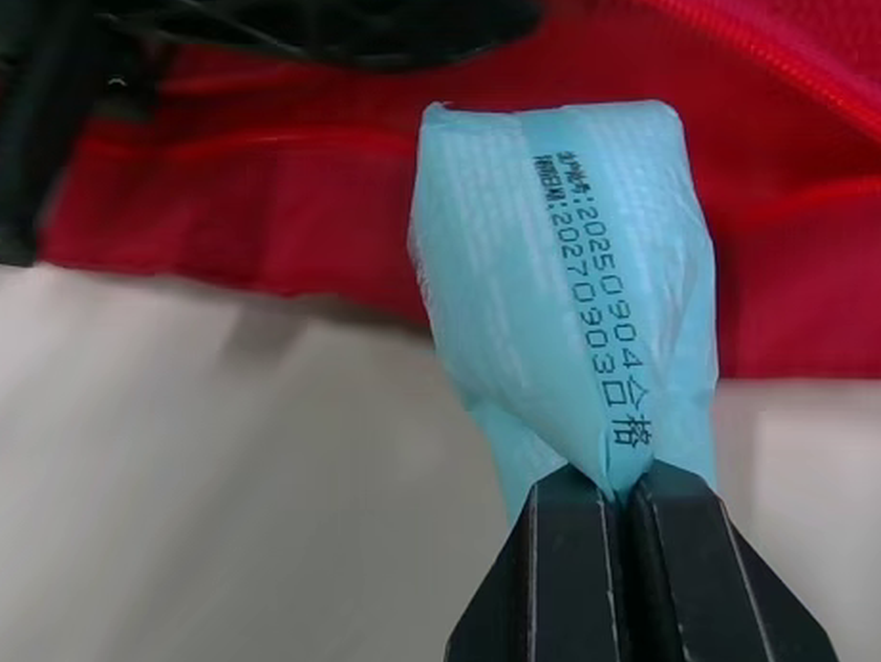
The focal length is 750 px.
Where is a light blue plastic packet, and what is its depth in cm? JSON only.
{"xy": [558, 270], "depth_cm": 9.8}
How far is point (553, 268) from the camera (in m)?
0.099
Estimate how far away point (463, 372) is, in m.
0.105
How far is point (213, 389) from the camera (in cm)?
15.7
